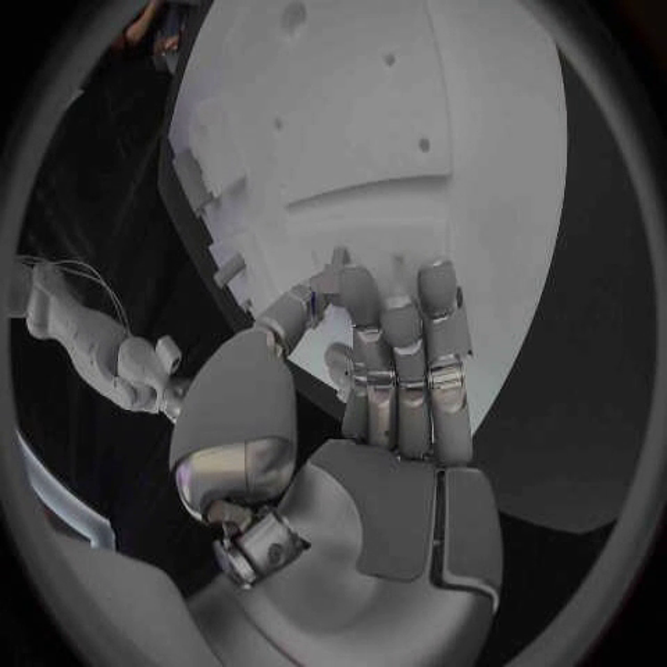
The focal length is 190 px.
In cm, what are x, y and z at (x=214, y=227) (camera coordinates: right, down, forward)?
(-17.6, -12.7, 22.4)

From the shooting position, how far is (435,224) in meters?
0.075

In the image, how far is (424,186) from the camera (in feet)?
0.242

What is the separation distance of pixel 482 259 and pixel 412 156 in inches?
2.07

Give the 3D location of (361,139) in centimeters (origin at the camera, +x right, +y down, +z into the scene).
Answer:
(1.2, -7.3, 6.9)

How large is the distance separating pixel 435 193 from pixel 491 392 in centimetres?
12.2

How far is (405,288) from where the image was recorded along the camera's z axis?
0.105 meters

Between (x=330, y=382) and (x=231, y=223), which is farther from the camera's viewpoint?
(x=330, y=382)

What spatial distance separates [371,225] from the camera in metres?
0.095

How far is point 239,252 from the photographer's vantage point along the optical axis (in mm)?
195

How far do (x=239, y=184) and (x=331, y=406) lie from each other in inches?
13.92

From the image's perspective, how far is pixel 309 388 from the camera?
414 mm

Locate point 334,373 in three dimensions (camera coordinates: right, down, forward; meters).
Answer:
(-0.002, 0.033, 0.213)

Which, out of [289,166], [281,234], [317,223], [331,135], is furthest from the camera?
[281,234]

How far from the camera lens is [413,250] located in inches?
3.50

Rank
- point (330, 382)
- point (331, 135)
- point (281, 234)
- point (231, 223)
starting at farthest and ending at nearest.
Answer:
point (330, 382) → point (231, 223) → point (281, 234) → point (331, 135)

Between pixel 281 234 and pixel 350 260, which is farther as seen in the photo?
pixel 281 234

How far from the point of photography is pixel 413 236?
3.34 inches

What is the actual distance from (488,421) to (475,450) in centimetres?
5.6

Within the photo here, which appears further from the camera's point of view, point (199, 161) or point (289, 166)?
point (199, 161)

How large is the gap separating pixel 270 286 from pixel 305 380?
225 mm

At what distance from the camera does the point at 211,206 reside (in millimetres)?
198

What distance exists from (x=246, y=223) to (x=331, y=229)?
0.117 meters
